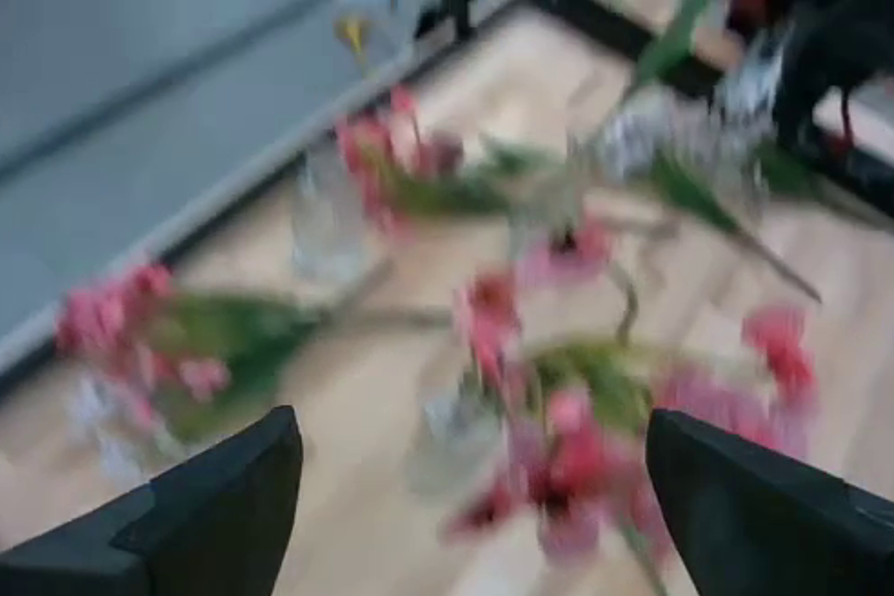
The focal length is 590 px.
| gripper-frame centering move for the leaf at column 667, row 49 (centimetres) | 16.1 right / 10.1 up |
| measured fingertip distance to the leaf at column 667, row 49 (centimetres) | 40.9 |
